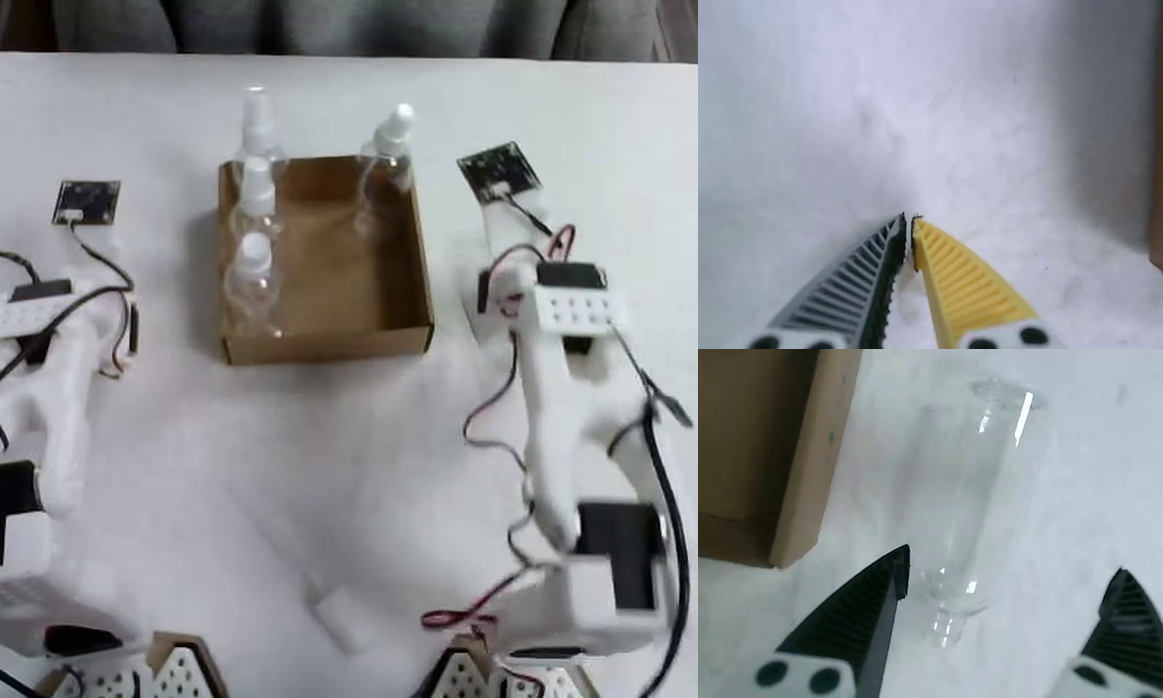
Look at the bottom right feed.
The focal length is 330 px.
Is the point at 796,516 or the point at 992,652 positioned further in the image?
the point at 992,652

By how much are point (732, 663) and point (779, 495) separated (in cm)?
8.7

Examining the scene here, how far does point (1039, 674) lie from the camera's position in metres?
0.182

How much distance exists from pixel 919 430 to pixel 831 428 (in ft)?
0.163

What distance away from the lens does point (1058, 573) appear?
181mm

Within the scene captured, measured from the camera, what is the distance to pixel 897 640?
0.171m

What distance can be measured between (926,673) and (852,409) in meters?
0.141

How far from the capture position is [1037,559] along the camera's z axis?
0.587ft

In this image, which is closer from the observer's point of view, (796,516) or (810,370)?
(796,516)

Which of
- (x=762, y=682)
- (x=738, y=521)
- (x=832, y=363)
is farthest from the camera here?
(x=738, y=521)

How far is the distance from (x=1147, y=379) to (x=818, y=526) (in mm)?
195

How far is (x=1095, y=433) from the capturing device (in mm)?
182

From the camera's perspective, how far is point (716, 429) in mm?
151

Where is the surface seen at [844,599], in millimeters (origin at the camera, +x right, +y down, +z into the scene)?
(-30, 23, 101)

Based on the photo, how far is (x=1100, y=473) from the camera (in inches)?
7.21

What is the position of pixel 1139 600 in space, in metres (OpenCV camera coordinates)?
(0.061, 0.023, 0.100)

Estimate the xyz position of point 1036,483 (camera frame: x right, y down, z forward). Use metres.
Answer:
(0.053, -0.022, 0.178)

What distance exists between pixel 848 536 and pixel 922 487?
1.76 inches

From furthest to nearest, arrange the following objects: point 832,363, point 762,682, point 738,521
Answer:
1. point 738,521
2. point 832,363
3. point 762,682

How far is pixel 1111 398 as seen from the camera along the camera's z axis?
18.2 cm

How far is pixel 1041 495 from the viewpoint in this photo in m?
0.178

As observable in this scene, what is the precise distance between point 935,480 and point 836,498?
50 millimetres
